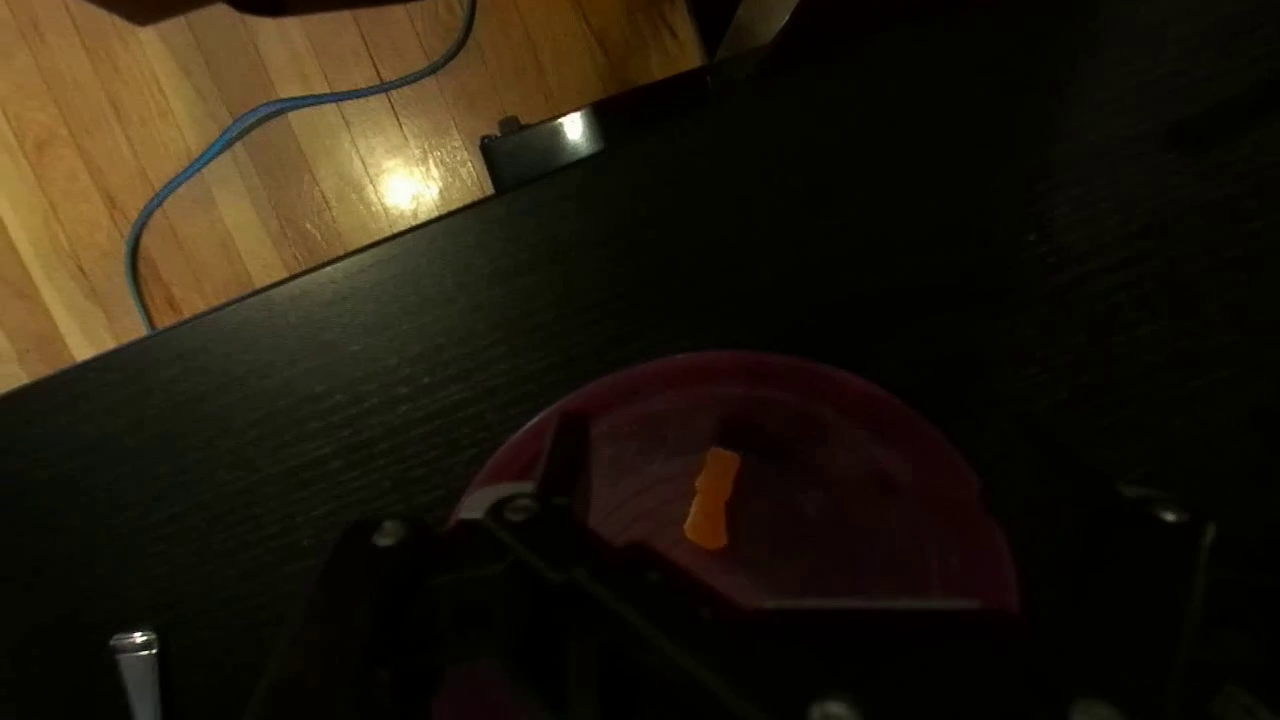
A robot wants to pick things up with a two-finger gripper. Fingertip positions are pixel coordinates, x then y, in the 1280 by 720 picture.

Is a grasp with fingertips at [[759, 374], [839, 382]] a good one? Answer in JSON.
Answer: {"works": false, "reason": "misses"}

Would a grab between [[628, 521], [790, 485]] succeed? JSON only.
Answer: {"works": false, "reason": "slips"}

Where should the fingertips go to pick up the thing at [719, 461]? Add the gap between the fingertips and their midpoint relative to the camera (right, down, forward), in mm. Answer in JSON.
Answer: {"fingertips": [[659, 481], [761, 505]], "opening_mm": 35, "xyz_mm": [22, 43, 241]}

